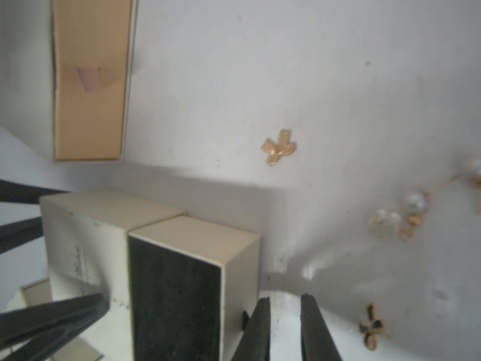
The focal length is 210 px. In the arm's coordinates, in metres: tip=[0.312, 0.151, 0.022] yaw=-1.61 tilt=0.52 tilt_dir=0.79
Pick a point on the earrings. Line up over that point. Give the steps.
Earrings: at (409, 213)
Spot straight below the gripper: (283, 292)
Error right in the image ≈ 0.050 m
Error up in the image ≈ 0.043 m
Image right, in the arm's axes = (cos(yaw), sin(yaw)) = (cos(-1.61), sin(-1.61)) = (-0.039, -0.999)
Image up, in the arm's axes = (-sin(yaw), cos(yaw)) = (0.999, -0.039)
Move = error right * image right + error up * image up = 0.050 * (-0.039, -0.999) + 0.043 * (0.999, -0.039) = (0.041, -0.052) m
Target = tip + move = (0.312, 0.151) + (0.041, -0.052) = (0.353, 0.099) m
Distance to move = sqrt(0.041^2 + (-0.052)^2) = 0.066 m
Already lined up (within 0.02 m)? 0.066 >= 0.02, so no
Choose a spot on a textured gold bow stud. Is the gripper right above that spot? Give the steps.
Textured gold bow stud: at (278, 151)
Spot straight below the gripper: (283, 292)
Error right in the image ≈ -0.003 m
Error up in the image ≈ 0.066 m
Image right, in the arm's axes = (cos(yaw), sin(yaw)) = (cos(-1.61), sin(-1.61)) = (-0.039, -0.999)
Image up, in the arm's axes = (-sin(yaw), cos(yaw)) = (0.999, -0.039)
Move = error right * image right + error up * image up = -0.003 * (-0.039, -0.999) + 0.066 * (0.999, -0.039) = (0.066, 0.000) m
Target = tip + move = (0.312, 0.151) + (0.066, 0.000) = (0.378, 0.151) m
Distance to move = sqrt(0.066^2 + 0.000^2) = 0.066 m
Lined up (within 0.02 m)? 0.066 >= 0.02, so no
